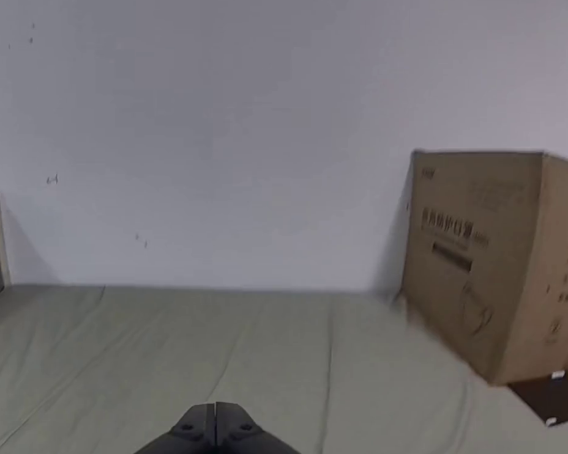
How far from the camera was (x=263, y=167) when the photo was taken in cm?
111.2

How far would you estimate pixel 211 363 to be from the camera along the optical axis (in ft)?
2.242

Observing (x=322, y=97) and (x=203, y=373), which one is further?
(x=322, y=97)

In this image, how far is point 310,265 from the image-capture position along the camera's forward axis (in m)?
1.184

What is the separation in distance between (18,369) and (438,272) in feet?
3.666

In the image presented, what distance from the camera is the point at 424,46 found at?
1092mm

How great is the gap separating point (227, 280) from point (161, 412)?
0.665 meters

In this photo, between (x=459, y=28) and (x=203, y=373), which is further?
(x=459, y=28)

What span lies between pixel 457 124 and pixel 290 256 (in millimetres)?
774

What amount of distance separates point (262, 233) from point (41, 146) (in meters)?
0.845

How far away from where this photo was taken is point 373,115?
112.3cm

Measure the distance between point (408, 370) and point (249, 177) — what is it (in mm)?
735

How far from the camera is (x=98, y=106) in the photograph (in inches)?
39.77

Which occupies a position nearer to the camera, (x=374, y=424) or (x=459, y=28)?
(x=374, y=424)

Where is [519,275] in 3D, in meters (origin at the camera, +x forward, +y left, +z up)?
(0.627, -0.497, -0.085)

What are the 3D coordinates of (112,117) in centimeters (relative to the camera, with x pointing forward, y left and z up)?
(102.4, 54.8, 37.9)

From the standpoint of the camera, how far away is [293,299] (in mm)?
1094

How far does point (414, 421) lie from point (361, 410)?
100mm

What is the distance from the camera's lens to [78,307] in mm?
900

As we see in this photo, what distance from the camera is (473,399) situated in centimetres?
59.4

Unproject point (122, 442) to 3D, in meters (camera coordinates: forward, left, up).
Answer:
(0.422, 0.237, -0.331)
